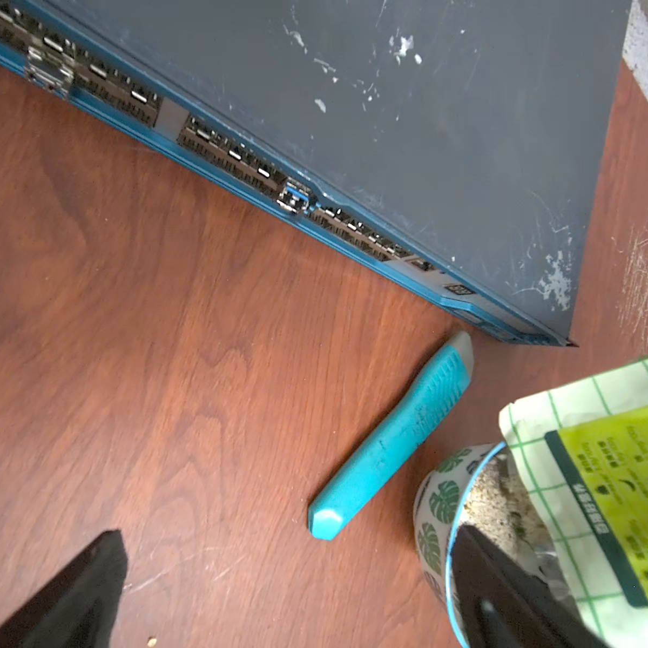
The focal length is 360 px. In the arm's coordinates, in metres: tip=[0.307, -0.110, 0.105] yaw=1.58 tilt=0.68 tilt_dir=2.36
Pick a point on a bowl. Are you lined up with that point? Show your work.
Bowl: at (434, 504)
Where the gripper would land if lowered straight down: (198, 444)
Gap right in the image ≈ 0.129 m
Gap up in the image ≈ -0.043 m
Image right, in the arm's axes = (cos(yaw), sin(yaw)) = (cos(1.58), sin(1.58)) = (-0.009, 1.000)
Image up, in the arm's axes = (-sin(yaw), cos(yaw)) = (-1.000, -0.009)
Move = gap right × image right + gap up × image up = 0.129 × (-0.009, 1.000) + (-0.043) × (-1.000, -0.009) = (0.042, 0.129) m
Goal = tip + move = (0.307, -0.110) + (0.042, 0.129) = (0.349, 0.019) m
Distance to move = √(0.042² + 0.129²) = 0.136 m
Lined up (within 0.02 m)? 0.136 ≥ 0.02, so no
